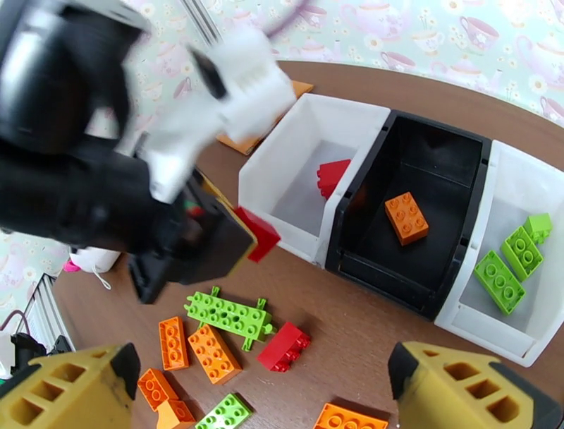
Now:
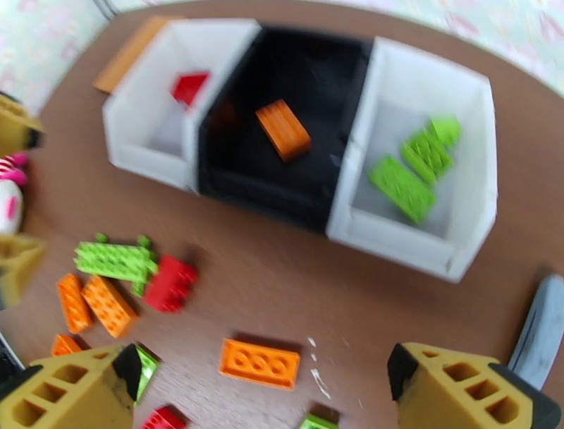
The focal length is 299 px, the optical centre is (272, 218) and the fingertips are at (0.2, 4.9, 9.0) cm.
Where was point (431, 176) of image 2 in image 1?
[522, 272]
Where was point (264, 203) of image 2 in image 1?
[386, 288]
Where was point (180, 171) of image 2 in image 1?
[310, 246]
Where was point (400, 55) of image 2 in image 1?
[511, 154]
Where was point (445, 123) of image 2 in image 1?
[539, 221]
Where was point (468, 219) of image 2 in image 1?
[547, 315]
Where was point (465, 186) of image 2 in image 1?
[548, 283]
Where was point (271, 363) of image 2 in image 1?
[361, 427]
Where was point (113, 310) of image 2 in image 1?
[218, 359]
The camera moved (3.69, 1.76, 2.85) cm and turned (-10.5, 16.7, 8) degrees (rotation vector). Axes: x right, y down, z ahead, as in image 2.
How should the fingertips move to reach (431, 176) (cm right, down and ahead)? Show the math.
In image 1: (522, 272)
Lens distortion: too large to triangulate
Depth by eye ≈ 23.3 cm
Right of the camera ≈ 14.2 cm
Down from the camera ≈ -3.7 cm
From the fingertips = (right, down, depth) - fingertips = (14.2, -3.7, 23.3) - (0.2, 4.9, 9.0) = (14.0, -8.6, 14.3) cm
Between the fingers? no
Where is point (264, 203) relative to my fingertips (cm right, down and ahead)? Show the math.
In image 1: (386, 288)
Lens distortion: too large to triangulate
Depth by eye ≈ 24.2 cm
Right of the camera = (x - centre x) × depth / focal length = (264 - 272) × 24.2 / 299 = -0.6 cm
Down from the camera = (y - centre y) × depth / focal length = (203 - 218) × 24.2 / 299 = -1.2 cm
From the fingertips = (right, down, depth) - fingertips = (-0.6, -1.2, 24.2) - (0.2, 4.9, 9.0) = (-0.8, -6.1, 15.2) cm
Between the fingers? no
